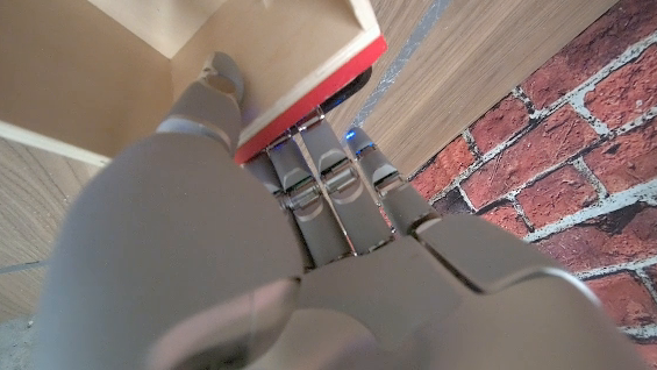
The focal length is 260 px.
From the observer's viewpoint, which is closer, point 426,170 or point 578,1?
point 578,1

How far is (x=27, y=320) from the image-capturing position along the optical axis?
471 millimetres

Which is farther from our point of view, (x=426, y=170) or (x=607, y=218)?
(x=426, y=170)

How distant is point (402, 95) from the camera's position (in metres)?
0.319

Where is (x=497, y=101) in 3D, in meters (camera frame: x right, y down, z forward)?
(0.274, -0.123, 0.424)

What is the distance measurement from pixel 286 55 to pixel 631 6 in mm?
461

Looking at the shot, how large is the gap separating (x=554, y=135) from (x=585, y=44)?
0.110 meters

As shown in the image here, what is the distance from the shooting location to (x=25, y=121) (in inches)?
3.44

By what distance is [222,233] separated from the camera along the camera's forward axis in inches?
1.88

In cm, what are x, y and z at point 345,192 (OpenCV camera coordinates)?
(0.8, 0.3, 11.4)

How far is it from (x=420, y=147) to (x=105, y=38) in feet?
1.424

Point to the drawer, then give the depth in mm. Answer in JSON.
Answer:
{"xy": [198, 37], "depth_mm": 147}

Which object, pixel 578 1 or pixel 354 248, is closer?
pixel 354 248

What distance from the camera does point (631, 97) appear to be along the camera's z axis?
1.067 ft

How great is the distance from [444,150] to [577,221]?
0.223 metres

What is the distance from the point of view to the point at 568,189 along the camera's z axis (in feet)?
1.241

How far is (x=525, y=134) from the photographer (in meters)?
0.408

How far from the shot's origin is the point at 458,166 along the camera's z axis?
1.616ft
